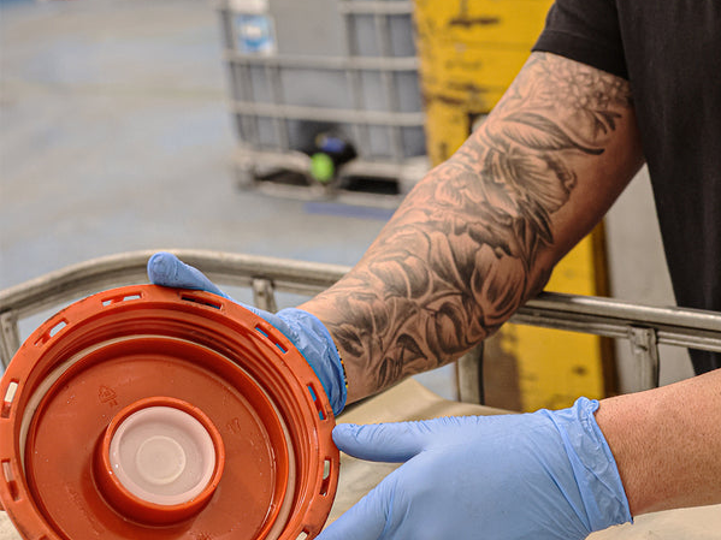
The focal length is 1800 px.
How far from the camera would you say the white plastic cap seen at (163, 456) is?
36.2 in
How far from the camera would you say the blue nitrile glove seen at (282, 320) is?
41.5 in
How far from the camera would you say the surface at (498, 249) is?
46.0 in
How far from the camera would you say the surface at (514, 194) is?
47.0 in
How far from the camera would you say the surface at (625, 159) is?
48.9 in
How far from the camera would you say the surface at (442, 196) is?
47.2 in
